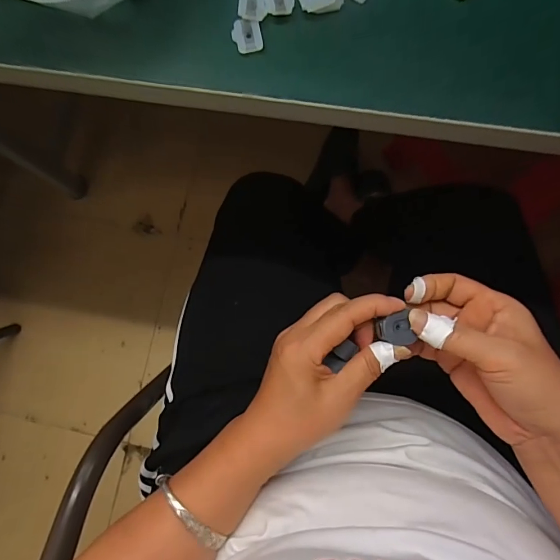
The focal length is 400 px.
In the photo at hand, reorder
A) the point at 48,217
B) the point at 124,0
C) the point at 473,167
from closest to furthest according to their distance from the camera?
the point at 124,0
the point at 473,167
the point at 48,217

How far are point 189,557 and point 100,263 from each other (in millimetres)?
842

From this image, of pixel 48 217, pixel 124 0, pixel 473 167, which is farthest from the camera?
pixel 48 217

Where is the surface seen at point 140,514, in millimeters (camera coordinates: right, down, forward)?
(-95, 159, 271)

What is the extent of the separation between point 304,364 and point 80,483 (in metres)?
0.240

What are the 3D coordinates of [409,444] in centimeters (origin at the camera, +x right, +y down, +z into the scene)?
(10.2, 12.9, 31.4)

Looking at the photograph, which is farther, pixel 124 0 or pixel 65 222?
pixel 65 222

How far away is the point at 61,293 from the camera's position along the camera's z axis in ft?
3.177

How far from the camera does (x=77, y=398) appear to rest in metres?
0.981

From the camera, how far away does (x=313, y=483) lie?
11.51 inches

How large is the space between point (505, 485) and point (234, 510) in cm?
21.7

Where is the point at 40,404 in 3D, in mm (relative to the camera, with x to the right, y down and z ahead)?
(-587, 305, 976)

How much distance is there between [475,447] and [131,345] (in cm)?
83.4

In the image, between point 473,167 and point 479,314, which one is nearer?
point 479,314

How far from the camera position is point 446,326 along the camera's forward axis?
0.262m

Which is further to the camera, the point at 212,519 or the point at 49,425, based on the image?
the point at 49,425

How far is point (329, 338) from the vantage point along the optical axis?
0.264 m

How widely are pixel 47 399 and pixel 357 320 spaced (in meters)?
0.983

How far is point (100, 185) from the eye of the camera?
42.15 inches

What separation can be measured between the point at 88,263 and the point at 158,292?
17.9cm

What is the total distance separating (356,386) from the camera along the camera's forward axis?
0.271 meters

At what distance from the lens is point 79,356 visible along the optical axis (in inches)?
38.80

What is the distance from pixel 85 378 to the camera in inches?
38.86
